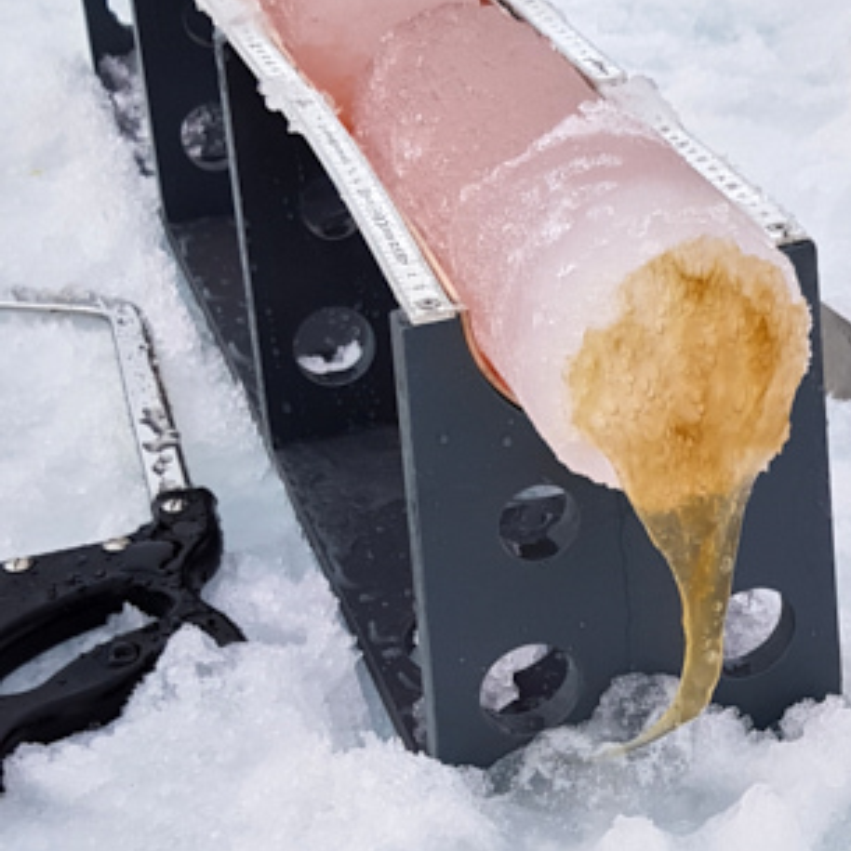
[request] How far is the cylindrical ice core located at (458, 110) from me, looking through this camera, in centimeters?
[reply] 107.7 centimeters
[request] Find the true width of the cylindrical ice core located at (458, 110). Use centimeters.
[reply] 9.6 centimeters
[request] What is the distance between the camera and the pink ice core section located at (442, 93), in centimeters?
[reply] 109.3 centimeters
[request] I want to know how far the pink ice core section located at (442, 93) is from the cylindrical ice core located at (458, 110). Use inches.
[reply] 0.8 inches
